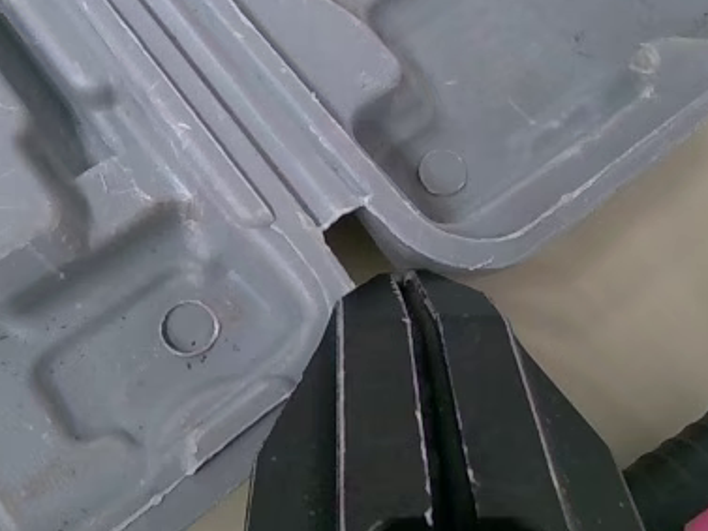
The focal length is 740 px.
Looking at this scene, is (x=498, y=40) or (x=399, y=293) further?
(x=498, y=40)

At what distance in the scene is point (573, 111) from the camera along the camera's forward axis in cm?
12.6

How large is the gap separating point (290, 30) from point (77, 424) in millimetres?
65

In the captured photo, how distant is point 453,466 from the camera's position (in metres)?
0.062

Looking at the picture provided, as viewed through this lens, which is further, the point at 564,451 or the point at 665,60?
the point at 665,60

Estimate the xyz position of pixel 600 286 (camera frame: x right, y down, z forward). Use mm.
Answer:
(39, 3, 120)

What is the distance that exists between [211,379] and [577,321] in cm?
5.8

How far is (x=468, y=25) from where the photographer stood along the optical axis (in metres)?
0.129

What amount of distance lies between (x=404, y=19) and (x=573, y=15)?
31 mm

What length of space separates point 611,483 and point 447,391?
1.6cm

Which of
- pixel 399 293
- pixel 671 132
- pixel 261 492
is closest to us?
pixel 261 492

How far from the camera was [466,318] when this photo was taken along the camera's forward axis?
0.262ft

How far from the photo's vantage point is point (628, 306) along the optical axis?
0.396 feet

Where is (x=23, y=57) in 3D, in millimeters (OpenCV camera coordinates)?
(-52, -33, 114)

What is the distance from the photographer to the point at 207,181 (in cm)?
9.9

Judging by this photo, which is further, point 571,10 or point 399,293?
point 571,10

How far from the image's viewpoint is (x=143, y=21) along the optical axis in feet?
0.349

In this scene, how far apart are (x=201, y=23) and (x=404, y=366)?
6.3cm

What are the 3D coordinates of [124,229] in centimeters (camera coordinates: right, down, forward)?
(-3.2, -0.5, 10.2)

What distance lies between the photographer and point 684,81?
0.118m

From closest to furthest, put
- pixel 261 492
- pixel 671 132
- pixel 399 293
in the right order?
pixel 261 492, pixel 399 293, pixel 671 132

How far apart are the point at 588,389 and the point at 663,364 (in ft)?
0.047

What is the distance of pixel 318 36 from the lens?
113mm
